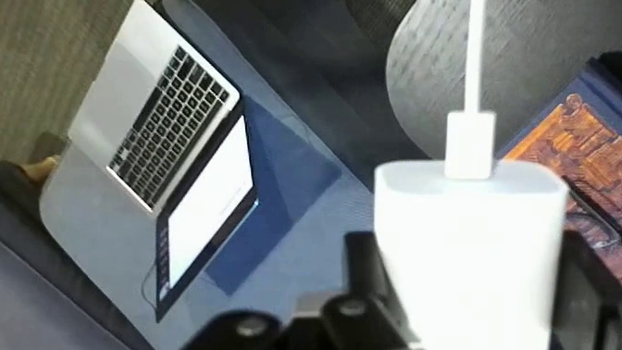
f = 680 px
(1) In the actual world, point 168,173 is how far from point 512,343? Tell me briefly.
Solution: Estimated: 97.1 centimeters.
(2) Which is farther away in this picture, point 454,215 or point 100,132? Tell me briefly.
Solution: point 100,132
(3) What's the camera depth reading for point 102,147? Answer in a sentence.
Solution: It's 114.1 centimeters away.
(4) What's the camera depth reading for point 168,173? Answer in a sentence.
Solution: It's 108.8 centimeters away.
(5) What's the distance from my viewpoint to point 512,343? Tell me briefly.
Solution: Maybe 15.7 centimeters.
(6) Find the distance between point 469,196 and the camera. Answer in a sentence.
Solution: It's about 15.2 centimeters away.
